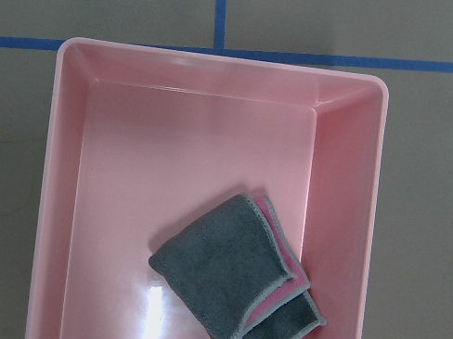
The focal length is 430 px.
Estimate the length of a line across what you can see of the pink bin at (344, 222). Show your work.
True size: about 24.7 cm
Opposite edges: (40, 211), (370, 248)
Size in pixels = sqrt((370 - 40)^2 + (248 - 211)^2) = 332 px
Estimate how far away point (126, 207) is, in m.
0.410
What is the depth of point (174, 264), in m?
0.379
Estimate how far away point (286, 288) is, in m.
0.391
